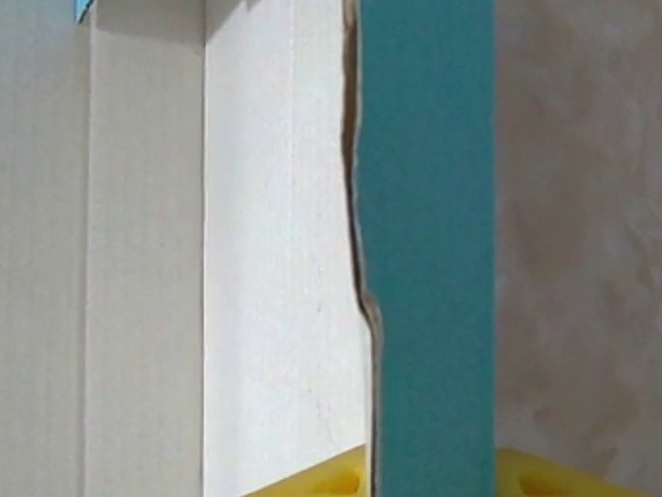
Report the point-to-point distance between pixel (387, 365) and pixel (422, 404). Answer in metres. 0.005m
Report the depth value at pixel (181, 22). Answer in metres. 0.202m
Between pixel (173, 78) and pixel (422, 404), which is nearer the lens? pixel (422, 404)
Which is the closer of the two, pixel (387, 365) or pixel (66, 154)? pixel (387, 365)
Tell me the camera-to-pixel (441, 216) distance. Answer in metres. 0.068m
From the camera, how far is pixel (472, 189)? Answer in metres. 0.069m
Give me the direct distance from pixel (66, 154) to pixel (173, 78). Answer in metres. 0.033m
